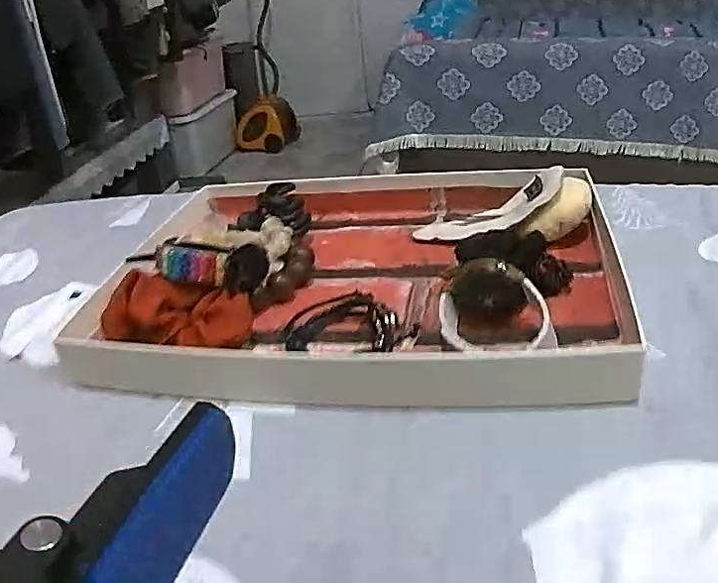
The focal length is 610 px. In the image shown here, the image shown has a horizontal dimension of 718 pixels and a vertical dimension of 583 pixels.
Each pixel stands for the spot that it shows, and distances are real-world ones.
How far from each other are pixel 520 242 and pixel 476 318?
6.3 cm

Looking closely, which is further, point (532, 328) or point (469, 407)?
point (532, 328)

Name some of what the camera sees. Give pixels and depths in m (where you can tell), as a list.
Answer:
- blue-covered bed (609,92): 1.422 m
- shallow white tray (341,385): 0.302 m
- orange bow (182,315): 0.347 m
- white headband (495,337)

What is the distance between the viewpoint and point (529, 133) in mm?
1517

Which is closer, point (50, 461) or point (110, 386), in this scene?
point (50, 461)

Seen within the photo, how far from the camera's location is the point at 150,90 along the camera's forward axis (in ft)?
8.79

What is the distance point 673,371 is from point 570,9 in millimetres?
3165

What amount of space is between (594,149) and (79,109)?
5.337ft

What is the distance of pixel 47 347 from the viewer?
0.40m

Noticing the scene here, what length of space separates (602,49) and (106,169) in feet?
5.94

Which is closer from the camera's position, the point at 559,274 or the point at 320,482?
the point at 320,482

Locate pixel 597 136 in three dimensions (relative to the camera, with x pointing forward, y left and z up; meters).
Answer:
(1.484, -0.619, 0.406)

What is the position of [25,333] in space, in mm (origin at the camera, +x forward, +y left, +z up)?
(414, 254, -36)

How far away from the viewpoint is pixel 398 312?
378 mm

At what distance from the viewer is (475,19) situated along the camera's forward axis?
104.69 inches

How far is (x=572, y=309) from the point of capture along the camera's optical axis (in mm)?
350

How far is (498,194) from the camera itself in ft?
1.57

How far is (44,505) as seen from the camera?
270 millimetres
